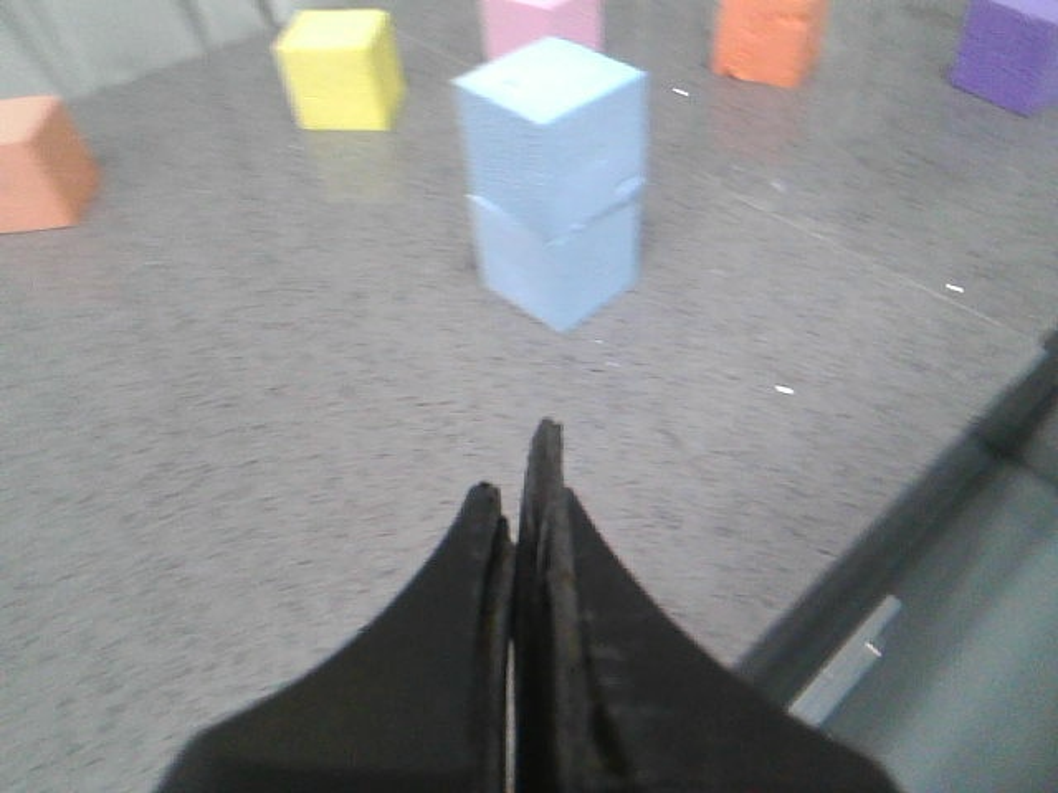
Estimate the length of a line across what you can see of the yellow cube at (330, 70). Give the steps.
True size ≈ 8.8 cm
Endpoints: (278, 70), (402, 70)
Apparent size = 402 - 278 = 124 px
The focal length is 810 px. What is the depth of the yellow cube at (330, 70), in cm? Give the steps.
Depth = focal length * true size / apparent size = 810 * 8.8 / 124 = 57.5 cm
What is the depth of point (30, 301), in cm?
46.3
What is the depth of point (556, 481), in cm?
11.6
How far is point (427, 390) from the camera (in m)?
0.39
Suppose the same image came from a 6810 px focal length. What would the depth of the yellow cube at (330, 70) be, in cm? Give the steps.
Depth = focal length * true size / apparent size = 6810 * 8.8 / 124 = 483.3 cm
